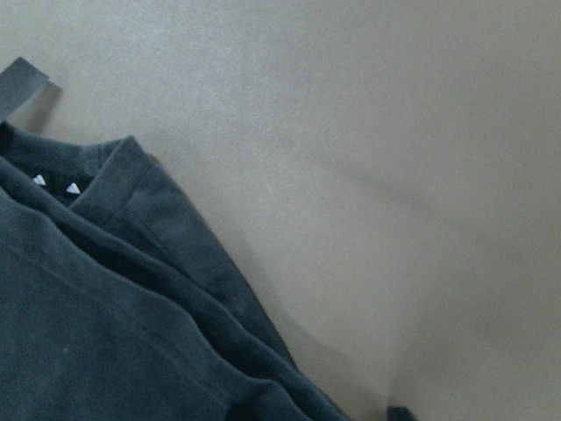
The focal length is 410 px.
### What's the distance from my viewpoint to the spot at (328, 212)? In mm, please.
155

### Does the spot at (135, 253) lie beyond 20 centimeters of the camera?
No

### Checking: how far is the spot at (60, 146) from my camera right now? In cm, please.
17.0

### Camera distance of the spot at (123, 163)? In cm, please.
15.6

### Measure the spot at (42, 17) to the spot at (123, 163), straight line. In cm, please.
9.4

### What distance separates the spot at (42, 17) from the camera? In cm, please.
18.9

